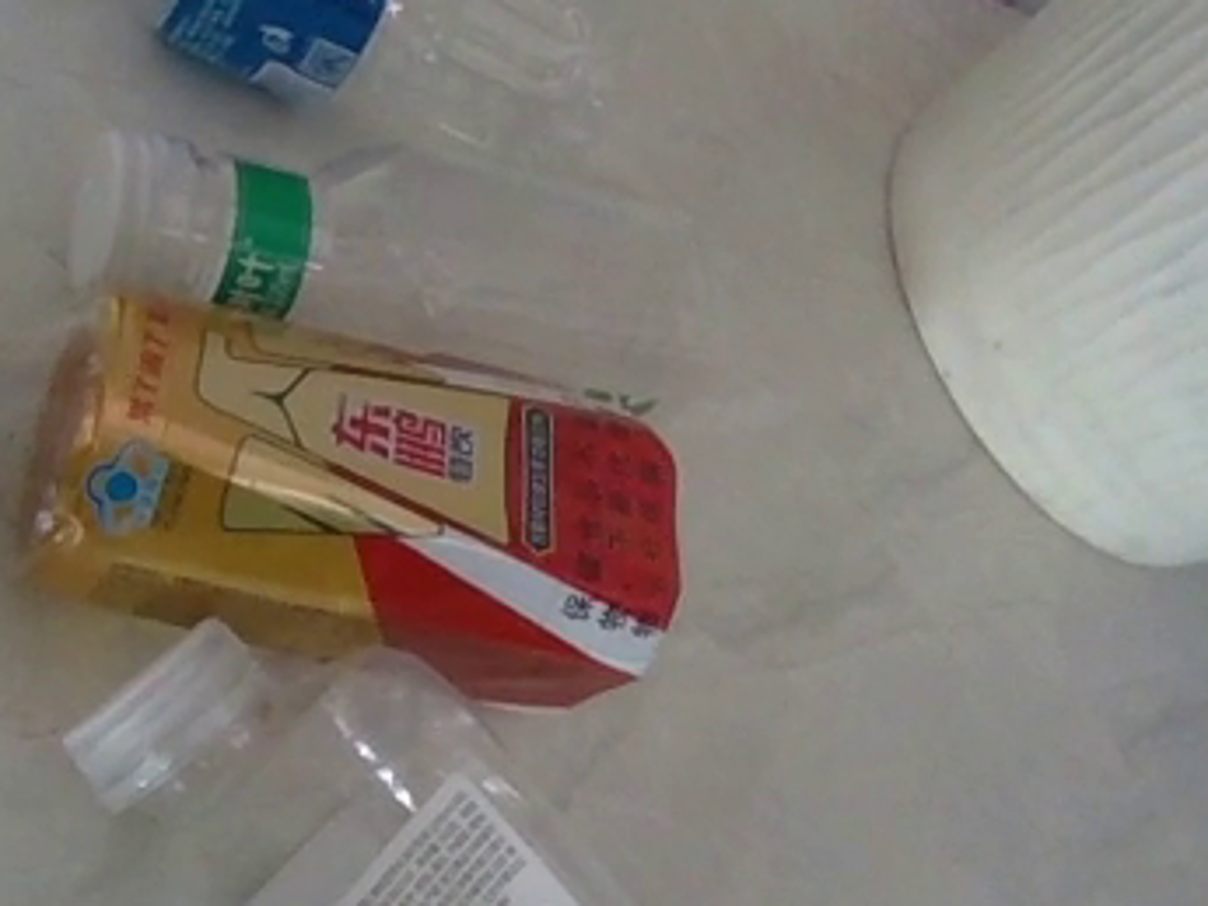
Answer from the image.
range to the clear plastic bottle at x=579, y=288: 350 mm
